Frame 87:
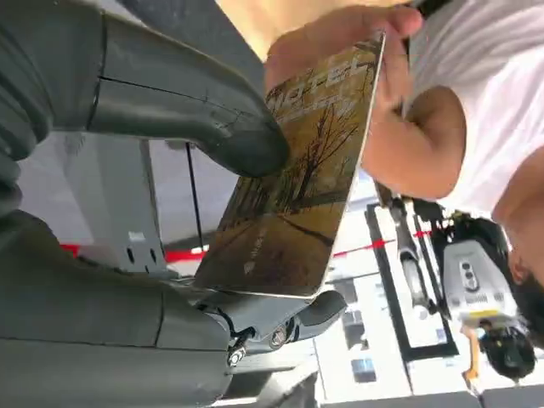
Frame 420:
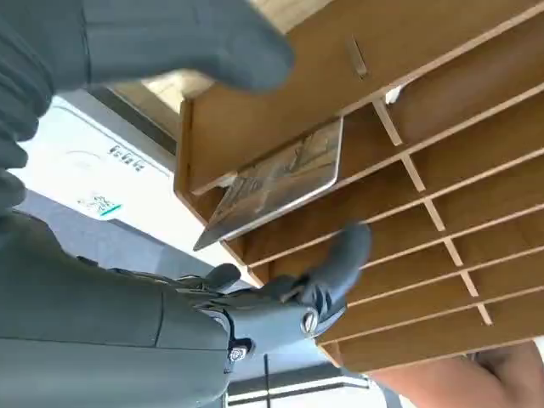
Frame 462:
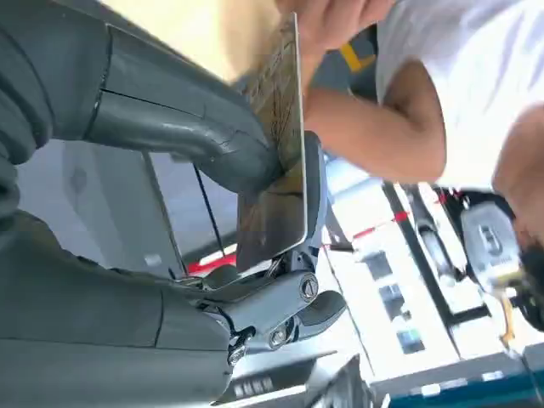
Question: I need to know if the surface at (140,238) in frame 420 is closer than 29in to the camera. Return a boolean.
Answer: False

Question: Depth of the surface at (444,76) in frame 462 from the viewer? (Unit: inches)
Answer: Somewhere near 23.9in.

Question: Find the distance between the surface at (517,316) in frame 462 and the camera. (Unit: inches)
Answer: Roughly 59.5in.

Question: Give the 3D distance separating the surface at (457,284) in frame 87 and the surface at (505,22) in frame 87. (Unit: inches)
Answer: About 49.6in apart.

